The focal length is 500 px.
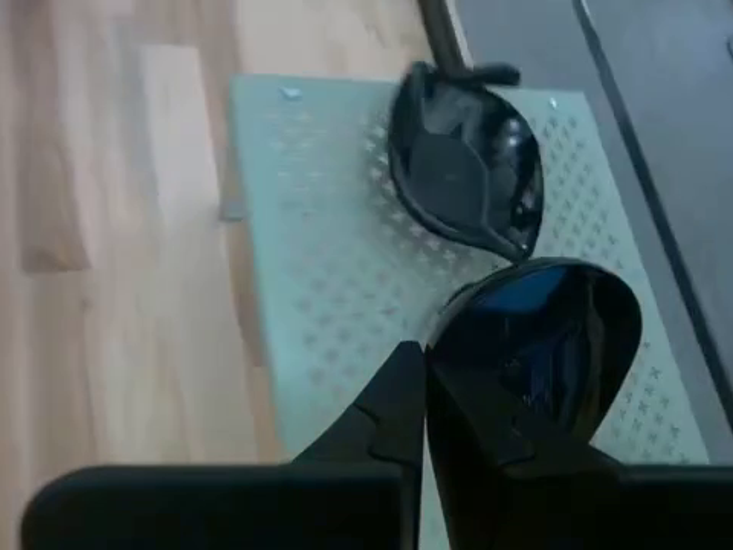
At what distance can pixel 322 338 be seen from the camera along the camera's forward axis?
0.210 metres

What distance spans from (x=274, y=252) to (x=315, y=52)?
0.964ft

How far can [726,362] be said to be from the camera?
158.5 centimetres

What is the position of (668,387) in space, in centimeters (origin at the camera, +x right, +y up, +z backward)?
(16.3, -6.1, -26.1)

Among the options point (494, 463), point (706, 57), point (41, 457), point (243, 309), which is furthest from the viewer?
point (706, 57)

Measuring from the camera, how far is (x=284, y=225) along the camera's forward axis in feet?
0.723

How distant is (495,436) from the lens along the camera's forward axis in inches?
2.56

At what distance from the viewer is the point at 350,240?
0.228m

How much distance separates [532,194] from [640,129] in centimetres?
187.7

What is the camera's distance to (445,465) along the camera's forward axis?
0.276ft

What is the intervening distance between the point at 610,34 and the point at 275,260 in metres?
2.170

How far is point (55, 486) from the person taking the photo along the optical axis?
0.036 metres

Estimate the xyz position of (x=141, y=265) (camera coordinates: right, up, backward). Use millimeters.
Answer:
(-154, 7, -341)

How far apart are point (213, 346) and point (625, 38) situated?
2.173m

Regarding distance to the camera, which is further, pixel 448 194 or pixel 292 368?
pixel 448 194

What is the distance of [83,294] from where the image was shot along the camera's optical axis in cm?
32.4
